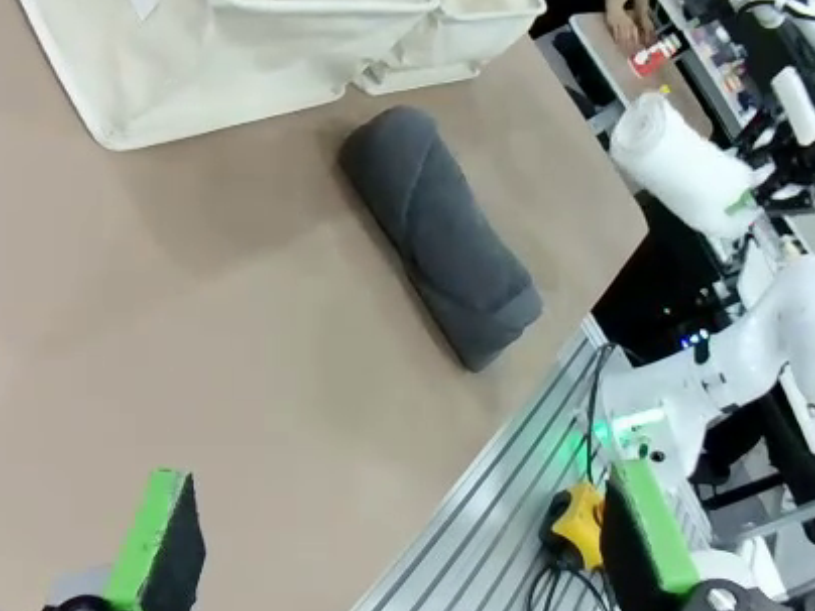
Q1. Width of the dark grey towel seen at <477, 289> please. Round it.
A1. around 0.07 metres

